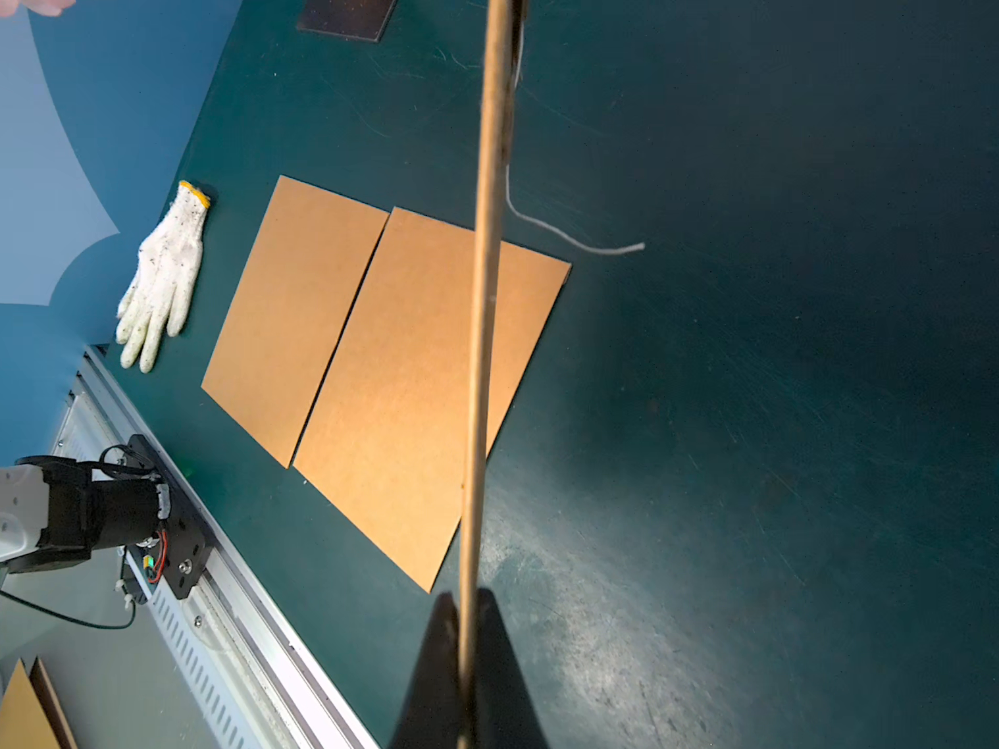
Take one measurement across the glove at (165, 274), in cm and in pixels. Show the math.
Actual size ≈ 21.8 cm
Opposite edges: (136, 357), (196, 188)
Size in the image = sqrt((196 - 136)^2 + (357 - 188)^2) = 179 px
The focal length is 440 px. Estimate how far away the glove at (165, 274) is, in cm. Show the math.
Distance = focal length * actual size / size in the image = 440 * 21.8 / 179 = 53.6 cm
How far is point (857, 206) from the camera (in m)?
0.227
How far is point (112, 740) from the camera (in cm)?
47.7
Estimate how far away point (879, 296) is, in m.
0.218
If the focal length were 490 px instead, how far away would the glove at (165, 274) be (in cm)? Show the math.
Distance = focal length * actual size / size in the image = 490 * 21.8 / 179 = 59.7 cm
